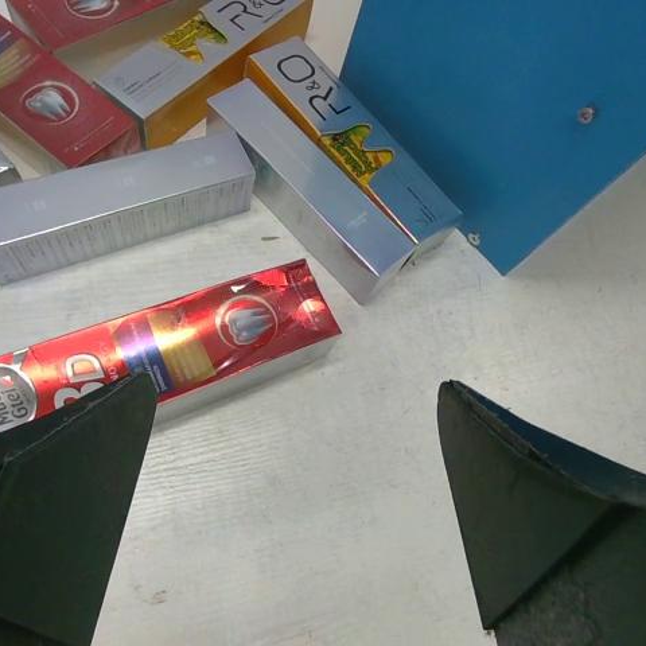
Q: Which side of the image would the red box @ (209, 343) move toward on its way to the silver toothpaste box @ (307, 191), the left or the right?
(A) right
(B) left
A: (A)
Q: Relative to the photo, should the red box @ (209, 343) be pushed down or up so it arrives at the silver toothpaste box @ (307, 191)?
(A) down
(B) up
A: (B)
